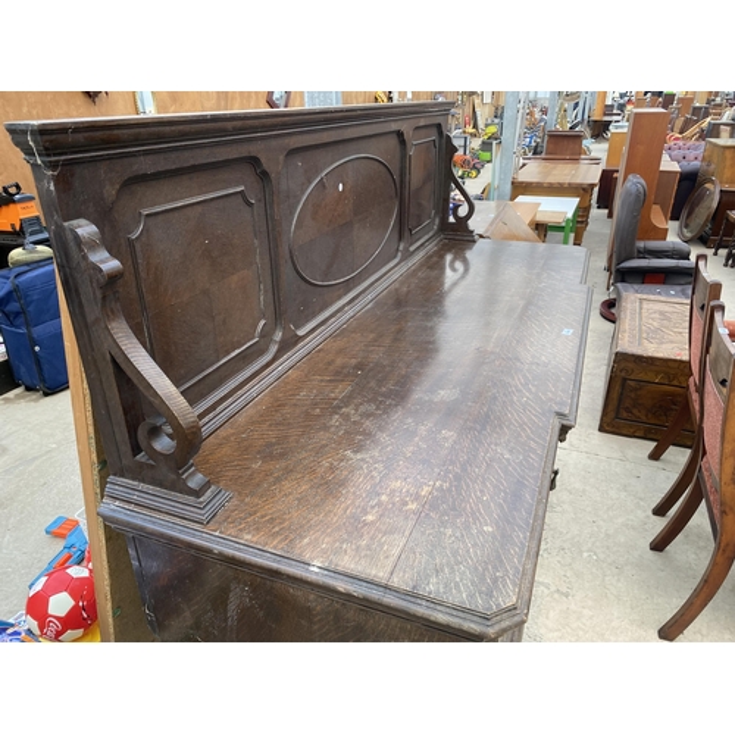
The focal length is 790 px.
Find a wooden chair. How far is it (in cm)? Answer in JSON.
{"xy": [693, 391], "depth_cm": 253.7}
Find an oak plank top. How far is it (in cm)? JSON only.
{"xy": [419, 431], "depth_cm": 175.1}
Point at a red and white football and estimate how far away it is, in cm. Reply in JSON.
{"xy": [62, 603], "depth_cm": 206.9}
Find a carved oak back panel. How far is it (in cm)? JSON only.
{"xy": [227, 244], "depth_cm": 173.1}
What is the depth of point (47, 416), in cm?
351.8
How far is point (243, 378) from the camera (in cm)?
185.0
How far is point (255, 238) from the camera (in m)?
1.82
